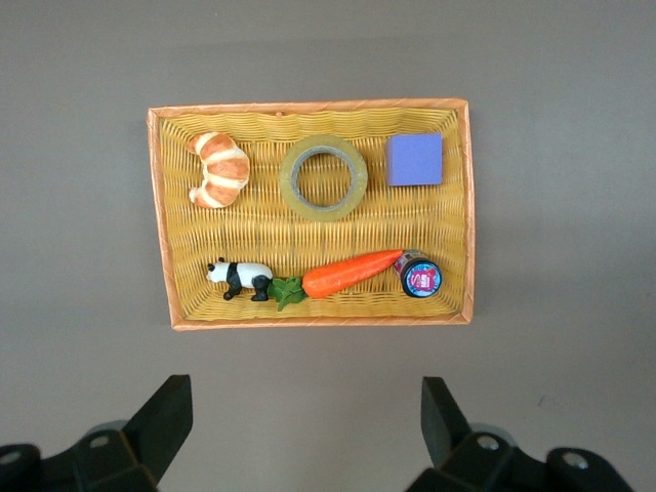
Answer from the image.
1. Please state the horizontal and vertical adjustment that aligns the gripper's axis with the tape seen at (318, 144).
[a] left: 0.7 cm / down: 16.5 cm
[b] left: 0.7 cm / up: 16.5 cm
[b]
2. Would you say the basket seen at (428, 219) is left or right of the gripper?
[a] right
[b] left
[a]
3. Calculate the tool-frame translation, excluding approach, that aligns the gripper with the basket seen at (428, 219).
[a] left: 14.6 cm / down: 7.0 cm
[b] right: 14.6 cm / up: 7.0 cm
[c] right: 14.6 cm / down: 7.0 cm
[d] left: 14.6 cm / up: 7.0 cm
[b]
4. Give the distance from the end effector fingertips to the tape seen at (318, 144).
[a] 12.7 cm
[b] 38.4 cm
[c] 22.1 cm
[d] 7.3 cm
[b]
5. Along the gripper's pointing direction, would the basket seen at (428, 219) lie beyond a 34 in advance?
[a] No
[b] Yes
[a]
